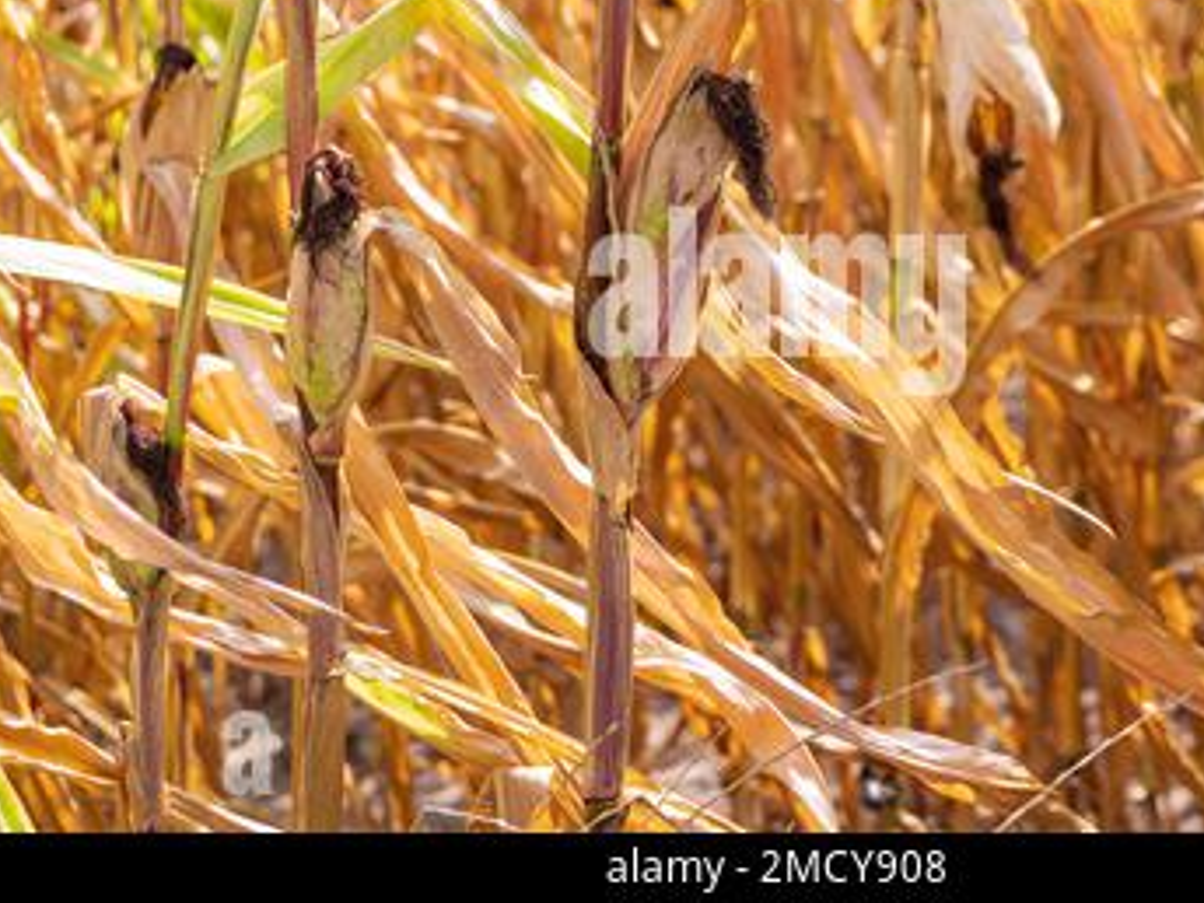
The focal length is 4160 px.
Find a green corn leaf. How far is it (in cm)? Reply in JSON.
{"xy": [390, 43], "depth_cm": 228.1}
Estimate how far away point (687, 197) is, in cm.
209.7
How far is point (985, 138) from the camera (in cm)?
284.1
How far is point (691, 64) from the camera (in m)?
2.105
